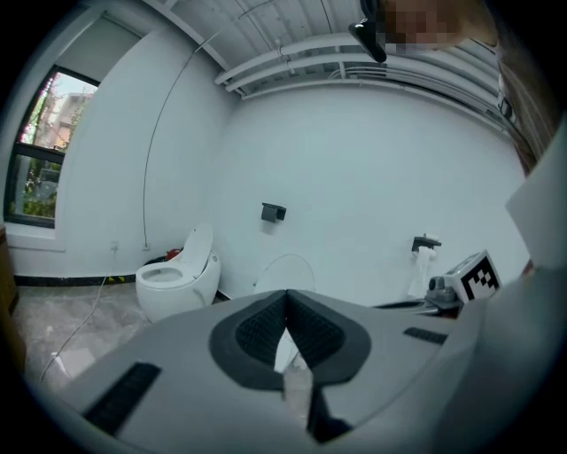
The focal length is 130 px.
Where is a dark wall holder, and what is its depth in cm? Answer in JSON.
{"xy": [270, 212], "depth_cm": 98.6}
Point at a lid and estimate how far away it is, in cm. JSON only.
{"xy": [288, 271], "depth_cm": 71.5}
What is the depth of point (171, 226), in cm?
122.2
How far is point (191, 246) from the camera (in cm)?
98.3
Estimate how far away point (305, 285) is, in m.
0.66
